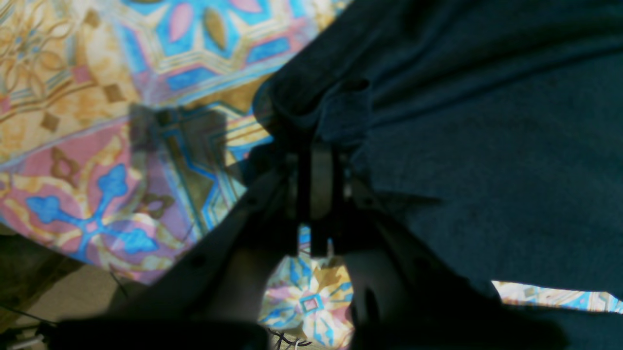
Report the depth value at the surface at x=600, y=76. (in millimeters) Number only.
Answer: 139
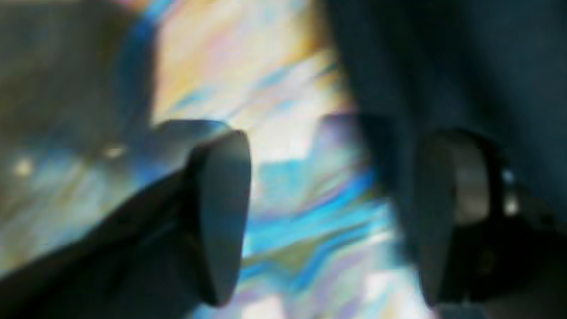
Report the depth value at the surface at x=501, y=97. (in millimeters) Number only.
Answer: 155
